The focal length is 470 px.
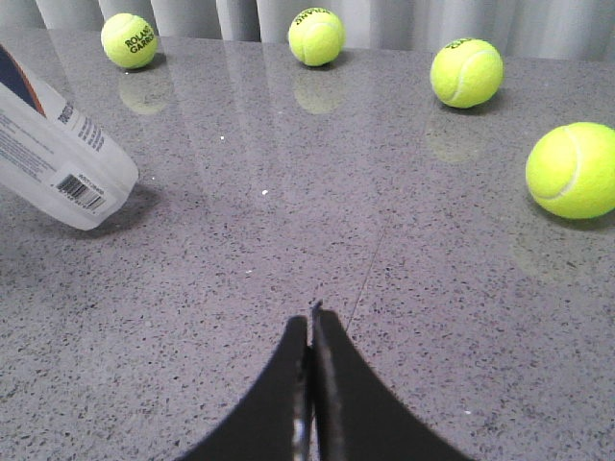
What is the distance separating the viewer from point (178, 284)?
1.053 ft

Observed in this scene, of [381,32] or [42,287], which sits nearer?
[42,287]

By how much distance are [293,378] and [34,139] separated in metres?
0.294

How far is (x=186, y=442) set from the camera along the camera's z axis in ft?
0.779

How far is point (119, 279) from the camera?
32.9 cm

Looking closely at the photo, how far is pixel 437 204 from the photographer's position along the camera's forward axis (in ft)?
1.211

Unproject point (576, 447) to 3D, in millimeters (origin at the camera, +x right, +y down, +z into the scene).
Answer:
(127, 107, 223)

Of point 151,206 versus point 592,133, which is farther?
point 151,206

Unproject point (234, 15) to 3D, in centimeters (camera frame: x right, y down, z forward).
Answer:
(-10.0, -29.4, 68.8)

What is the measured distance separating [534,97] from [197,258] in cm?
38.4

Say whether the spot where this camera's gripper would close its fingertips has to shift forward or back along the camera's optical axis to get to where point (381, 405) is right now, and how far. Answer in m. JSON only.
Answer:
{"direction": "back", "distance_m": 0.042}

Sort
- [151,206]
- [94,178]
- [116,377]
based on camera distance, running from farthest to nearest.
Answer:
[151,206] → [94,178] → [116,377]

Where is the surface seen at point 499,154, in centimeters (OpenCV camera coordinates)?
(17.1, -5.7, 41.8)

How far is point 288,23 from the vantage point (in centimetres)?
66.5

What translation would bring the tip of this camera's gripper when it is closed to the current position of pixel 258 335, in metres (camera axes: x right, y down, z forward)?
(-0.030, 0.038, 0.168)

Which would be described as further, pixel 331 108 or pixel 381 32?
pixel 381 32

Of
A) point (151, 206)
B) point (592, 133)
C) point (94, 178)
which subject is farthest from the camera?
point (151, 206)

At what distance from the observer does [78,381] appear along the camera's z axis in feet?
0.881

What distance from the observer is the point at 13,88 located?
0.290m

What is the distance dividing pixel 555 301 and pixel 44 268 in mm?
343

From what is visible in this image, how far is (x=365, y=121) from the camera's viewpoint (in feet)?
1.577

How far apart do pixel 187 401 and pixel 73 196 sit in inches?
6.78

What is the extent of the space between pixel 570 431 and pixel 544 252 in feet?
0.418

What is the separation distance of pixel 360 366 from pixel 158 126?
46.4 centimetres

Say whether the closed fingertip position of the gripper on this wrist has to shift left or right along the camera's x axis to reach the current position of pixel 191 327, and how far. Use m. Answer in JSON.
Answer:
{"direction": "left", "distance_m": 0.073}

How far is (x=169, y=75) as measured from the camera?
0.608 meters

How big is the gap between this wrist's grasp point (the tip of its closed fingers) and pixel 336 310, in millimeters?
180
